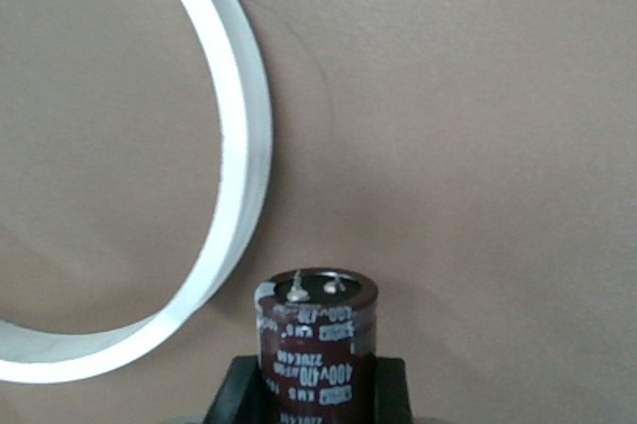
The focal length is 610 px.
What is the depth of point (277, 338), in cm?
14.3
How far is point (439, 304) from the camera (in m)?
0.192
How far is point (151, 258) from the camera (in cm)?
20.6
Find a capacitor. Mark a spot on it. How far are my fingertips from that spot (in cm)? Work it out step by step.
Where the fingertips would meet: pixel (315, 414), depth ≈ 16.4 cm
Capacitor: pixel (315, 312), depth ≈ 13.9 cm
Ahead = object depth - fingertip depth = 13.9 - 16.4 = -2.5 cm
Right of the fingertips ≈ 0.1 cm
Down from the fingertips ≈ -3.3 cm
Distance = √(ahead² + right² + down²) = √((-2.5)² + 0.1² + (-3.3)²) = 4.1 cm
